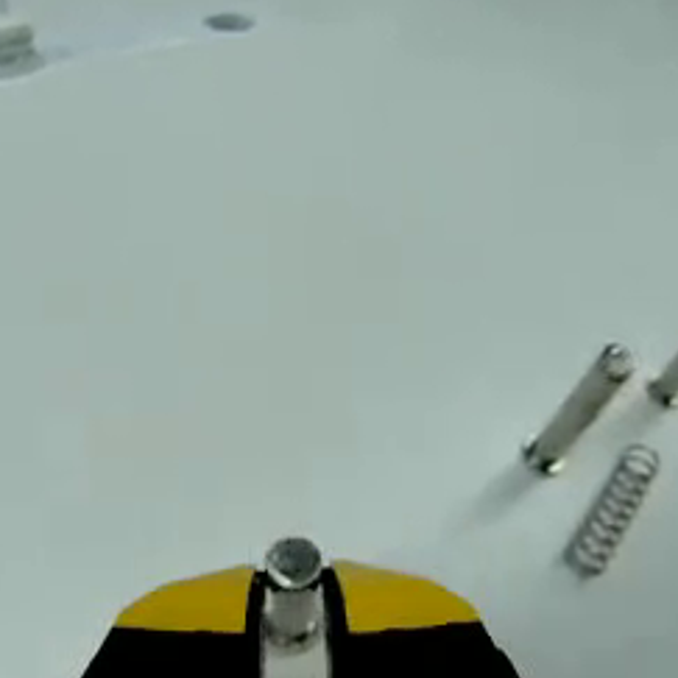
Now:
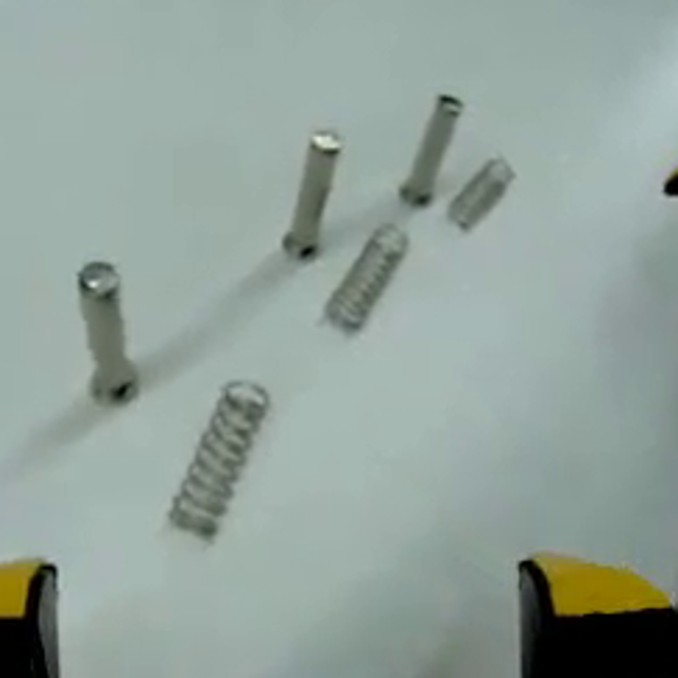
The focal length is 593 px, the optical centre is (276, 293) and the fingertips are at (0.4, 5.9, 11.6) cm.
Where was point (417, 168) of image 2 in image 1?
[673, 366]
